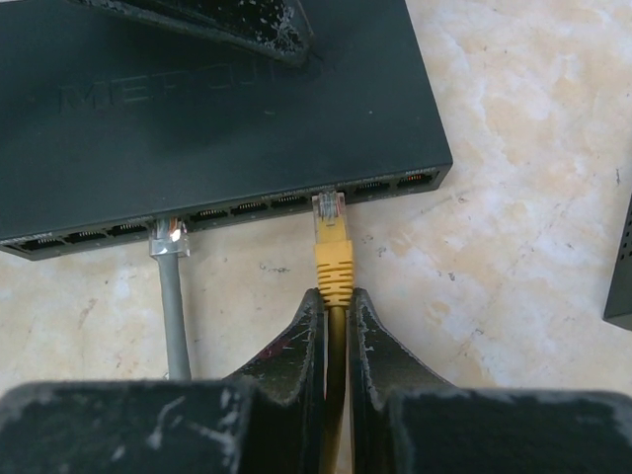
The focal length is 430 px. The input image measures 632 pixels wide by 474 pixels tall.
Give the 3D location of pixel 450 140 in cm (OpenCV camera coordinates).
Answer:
(5.7, -4.0, 17.5)

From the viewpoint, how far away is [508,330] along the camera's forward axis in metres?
0.150

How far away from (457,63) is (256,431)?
0.623ft

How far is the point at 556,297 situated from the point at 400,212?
6.7cm

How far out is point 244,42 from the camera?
0.454 feet

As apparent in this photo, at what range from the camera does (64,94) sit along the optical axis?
16.2 cm

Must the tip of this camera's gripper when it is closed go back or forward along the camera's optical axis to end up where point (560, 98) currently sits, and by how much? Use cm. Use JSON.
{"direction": "forward", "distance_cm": 3.0}

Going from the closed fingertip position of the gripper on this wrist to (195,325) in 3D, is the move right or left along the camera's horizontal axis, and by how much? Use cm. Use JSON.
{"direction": "left", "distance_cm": 5.2}

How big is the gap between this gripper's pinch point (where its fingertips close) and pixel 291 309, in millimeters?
20

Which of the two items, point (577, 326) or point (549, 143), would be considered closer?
point (577, 326)

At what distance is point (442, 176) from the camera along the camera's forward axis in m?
0.155

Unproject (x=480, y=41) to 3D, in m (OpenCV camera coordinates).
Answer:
(0.075, -0.090, 0.190)

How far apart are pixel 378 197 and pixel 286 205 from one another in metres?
0.036

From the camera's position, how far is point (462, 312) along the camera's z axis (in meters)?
0.153

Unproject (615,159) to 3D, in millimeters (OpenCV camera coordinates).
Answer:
(126, -33, 168)

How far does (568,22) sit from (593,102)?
0.146ft

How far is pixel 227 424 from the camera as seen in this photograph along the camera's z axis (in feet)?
0.106

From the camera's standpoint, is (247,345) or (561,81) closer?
(247,345)

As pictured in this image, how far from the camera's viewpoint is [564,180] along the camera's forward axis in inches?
6.57

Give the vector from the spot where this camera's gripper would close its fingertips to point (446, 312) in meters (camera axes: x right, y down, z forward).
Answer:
(0.039, 0.006, 0.005)

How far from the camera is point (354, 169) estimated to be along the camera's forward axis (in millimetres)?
149

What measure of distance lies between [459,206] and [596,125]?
2.92 inches

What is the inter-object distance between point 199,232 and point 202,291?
23mm

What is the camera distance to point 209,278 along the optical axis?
163 mm
